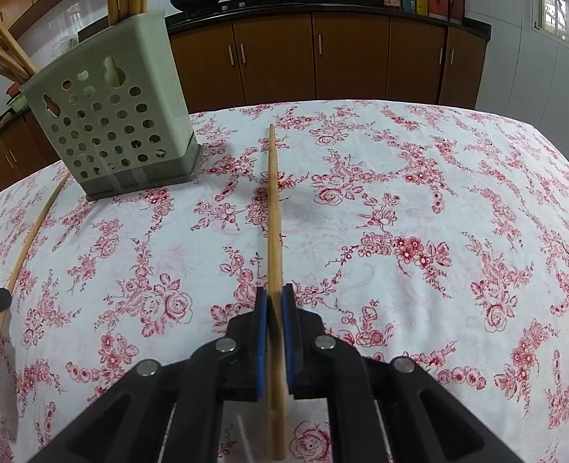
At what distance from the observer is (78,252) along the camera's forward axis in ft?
0.527

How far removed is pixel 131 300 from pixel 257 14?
4.241 ft

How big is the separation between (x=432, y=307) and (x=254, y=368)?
0.103m

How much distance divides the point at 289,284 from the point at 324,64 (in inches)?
52.95

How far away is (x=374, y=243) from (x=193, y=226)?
0.395 feet

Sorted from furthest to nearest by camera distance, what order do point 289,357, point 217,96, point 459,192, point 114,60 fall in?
1. point 217,96
2. point 459,192
3. point 114,60
4. point 289,357

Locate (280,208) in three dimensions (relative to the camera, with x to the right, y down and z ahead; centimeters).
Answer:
(-0.3, -1.6, 17.6)

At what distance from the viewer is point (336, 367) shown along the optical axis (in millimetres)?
68

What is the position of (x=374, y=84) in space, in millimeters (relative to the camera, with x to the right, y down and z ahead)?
(510, -821, 1196)

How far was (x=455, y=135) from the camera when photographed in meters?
0.241

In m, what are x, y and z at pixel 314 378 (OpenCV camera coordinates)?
(0.010, 0.045, 0.069)

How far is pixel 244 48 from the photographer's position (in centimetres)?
100.4

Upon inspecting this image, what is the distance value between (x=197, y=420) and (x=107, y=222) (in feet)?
0.633

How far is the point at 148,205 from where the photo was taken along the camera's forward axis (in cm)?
19.0

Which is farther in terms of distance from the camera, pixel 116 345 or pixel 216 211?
pixel 216 211

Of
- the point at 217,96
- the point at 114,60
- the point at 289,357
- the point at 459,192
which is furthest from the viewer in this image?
the point at 217,96

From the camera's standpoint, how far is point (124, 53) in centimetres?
11.1

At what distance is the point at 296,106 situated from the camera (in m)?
0.285

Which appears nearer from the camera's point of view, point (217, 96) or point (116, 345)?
point (116, 345)

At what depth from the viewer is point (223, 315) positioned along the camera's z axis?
0.416 feet

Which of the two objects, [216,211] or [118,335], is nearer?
[118,335]

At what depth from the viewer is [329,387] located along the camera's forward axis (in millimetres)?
67

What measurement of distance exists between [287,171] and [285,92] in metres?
1.228
